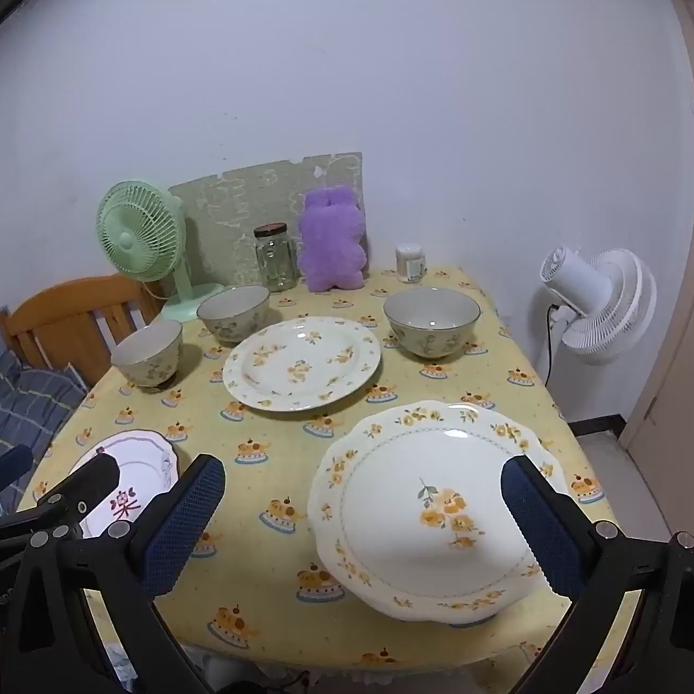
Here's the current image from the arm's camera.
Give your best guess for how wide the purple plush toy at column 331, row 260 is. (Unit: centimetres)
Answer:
I'd say 12.3 cm.
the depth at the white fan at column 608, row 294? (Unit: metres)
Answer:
About 0.557 m.
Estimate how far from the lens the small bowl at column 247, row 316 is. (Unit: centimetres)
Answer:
46.8 cm or so.
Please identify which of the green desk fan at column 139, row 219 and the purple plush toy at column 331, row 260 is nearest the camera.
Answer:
The green desk fan is nearer.
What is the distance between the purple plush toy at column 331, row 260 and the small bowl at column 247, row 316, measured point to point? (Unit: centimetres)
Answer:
Close to 23.2 cm.
